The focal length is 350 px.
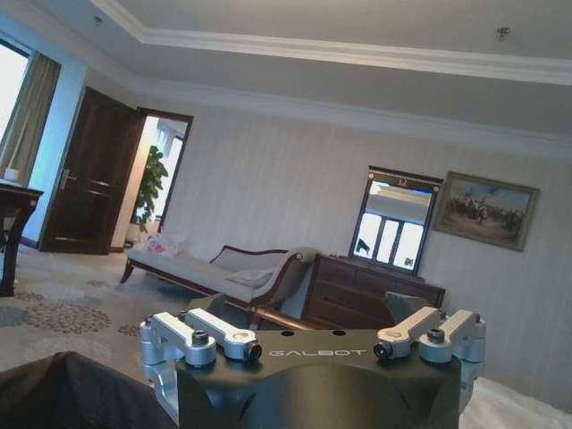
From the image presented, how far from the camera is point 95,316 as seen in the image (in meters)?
2.730

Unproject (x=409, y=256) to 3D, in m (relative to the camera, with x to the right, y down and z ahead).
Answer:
(1.249, 0.384, 3.583)

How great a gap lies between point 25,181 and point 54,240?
0.778 m

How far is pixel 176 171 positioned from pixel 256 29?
2146 millimetres

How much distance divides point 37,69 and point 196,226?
8.886 feet

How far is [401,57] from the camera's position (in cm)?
281.9

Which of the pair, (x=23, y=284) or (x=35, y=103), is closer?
(x=23, y=284)

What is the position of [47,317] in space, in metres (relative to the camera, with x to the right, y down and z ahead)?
(-1.702, 0.701, 2.485)

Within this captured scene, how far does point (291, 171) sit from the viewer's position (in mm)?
4092

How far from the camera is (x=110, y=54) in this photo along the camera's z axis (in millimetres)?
4203

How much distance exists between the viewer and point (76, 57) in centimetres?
394.4

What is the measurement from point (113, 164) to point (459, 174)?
4.185 meters

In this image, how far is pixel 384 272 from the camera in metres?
3.220

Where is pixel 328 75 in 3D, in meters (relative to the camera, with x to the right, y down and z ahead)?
(0.389, -1.357, 3.314)

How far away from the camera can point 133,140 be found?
471.9 centimetres

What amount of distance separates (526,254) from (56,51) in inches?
210.02

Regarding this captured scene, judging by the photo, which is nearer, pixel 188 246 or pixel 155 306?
pixel 155 306

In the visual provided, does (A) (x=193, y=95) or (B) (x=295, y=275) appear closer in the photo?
(B) (x=295, y=275)

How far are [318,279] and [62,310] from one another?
214.6cm

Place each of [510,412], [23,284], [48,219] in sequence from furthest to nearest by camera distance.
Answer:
[48,219] > [23,284] > [510,412]

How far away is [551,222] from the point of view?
128.62 inches

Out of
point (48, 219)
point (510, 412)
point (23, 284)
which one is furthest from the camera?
point (48, 219)

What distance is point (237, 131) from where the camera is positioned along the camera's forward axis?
435.4 centimetres
